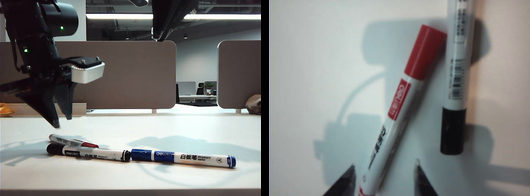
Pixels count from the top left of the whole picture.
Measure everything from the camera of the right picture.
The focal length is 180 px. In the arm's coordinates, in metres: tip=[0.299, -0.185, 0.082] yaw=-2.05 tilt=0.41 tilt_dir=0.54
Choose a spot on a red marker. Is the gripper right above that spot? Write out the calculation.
Red marker: pixel (403, 102)
Spot straight below the gripper: (414, 130)
Offset right in the image ≈ -0.004 m
Offset up in the image ≈ 0.026 m
Image right, in the arm's axes = (cos(yaw), sin(yaw)) = (cos(-2.05), sin(-2.05)) = (-0.461, -0.887)
Image up, in the arm's axes = (-sin(yaw), cos(yaw)) = (0.887, -0.461)
Move = offset right × image right + offset up × image up = -0.004 × (-0.461, -0.887) + 0.026 × (0.887, -0.461) = (0.025, -0.008) m
Goal = tip + move = (0.299, -0.185) + (0.025, -0.008) = (0.324, -0.193) m
Length of the move = √(0.025² + (-0.008)²) = 0.026 m
Lined up (within 0.02 m)? 0.026 ≥ 0.02, so no
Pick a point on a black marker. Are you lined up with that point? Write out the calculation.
Black marker: pixel (454, 81)
Spot straight below the gripper: (414, 130)
Offset right in the image ≈ 0.028 m
Offset up in the image ≈ 0.042 m
Image right, in the arm's axes = (cos(yaw), sin(yaw)) = (cos(-2.05), sin(-2.05)) = (-0.461, -0.887)
Image up, in the arm's axes = (-sin(yaw), cos(yaw)) = (0.887, -0.461)
Move = offset right × image right + offset up × image up = 0.028 × (-0.461, -0.887) + 0.042 × (0.887, -0.461) = (0.024, -0.044) m
Goal = tip + move = (0.299, -0.185) + (0.024, -0.044) = (0.323, -0.229) m
Length of the move = √(0.024² + (-0.044)²) = 0.050 m
Lined up (within 0.02 m)? 0.050 ≥ 0.02, so no
